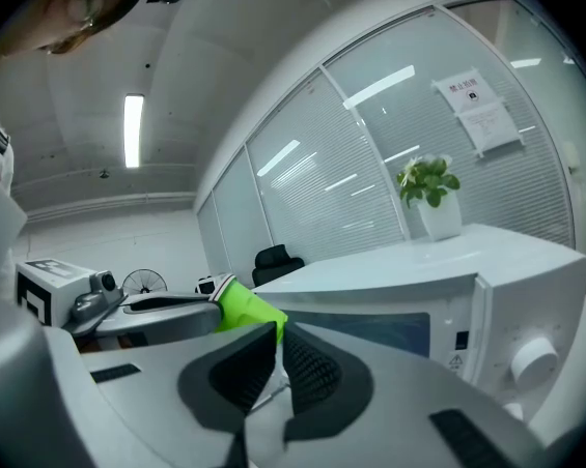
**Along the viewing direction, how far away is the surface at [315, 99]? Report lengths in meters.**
1.01 metres

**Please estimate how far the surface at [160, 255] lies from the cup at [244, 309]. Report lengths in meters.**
3.35 metres

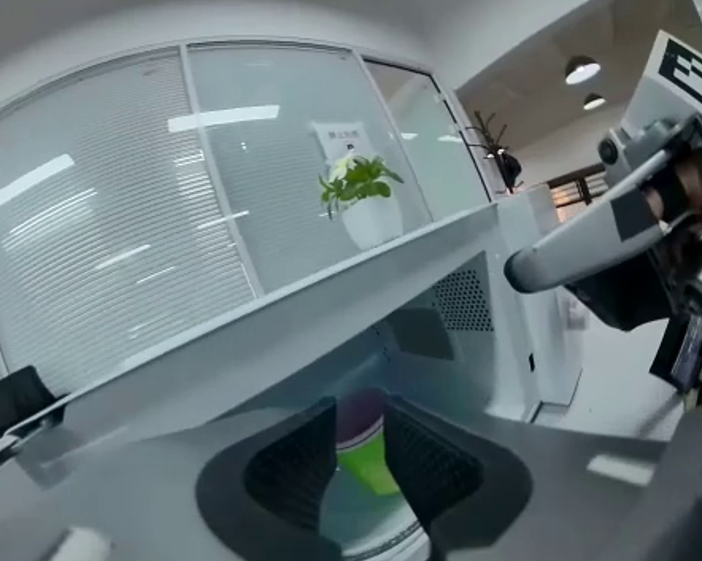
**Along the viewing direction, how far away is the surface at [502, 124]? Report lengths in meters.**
2.13 metres

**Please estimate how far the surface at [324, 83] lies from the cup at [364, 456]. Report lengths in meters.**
1.65 metres

